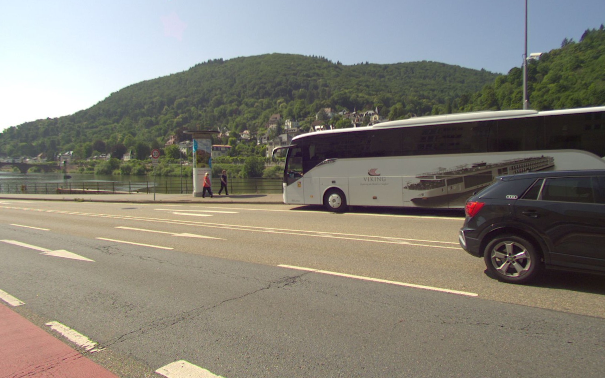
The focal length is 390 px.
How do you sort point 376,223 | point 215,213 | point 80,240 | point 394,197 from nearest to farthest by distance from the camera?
point 80,240
point 376,223
point 394,197
point 215,213

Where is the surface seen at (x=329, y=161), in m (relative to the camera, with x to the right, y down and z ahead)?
(1.14, -1.17, 16.91)

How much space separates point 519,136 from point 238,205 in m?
13.8

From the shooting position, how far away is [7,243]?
30.9 feet

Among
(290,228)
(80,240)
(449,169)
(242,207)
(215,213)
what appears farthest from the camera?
(242,207)

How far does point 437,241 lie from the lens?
30.1ft

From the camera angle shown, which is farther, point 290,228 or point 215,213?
point 215,213

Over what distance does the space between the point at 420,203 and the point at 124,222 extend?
10.9 meters

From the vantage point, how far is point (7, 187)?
135ft

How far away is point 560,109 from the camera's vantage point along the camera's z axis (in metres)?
12.8

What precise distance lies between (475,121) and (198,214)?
11583 millimetres

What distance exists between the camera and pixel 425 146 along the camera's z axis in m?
14.8

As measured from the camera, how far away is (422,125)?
14844 millimetres

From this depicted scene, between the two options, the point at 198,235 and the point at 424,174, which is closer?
the point at 198,235

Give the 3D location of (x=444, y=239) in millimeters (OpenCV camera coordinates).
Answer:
(3283, 1141, 9335)

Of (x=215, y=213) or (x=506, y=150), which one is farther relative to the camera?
(x=215, y=213)

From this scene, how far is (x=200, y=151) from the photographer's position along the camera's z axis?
25283 millimetres

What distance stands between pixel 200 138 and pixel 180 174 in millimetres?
6045

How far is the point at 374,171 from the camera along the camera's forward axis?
15.8 meters

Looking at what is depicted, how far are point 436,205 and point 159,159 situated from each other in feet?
56.5

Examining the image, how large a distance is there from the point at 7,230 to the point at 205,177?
1308cm

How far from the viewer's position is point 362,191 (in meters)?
16.2

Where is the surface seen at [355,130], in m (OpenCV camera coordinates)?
(2.17, -2.36, 16.22)
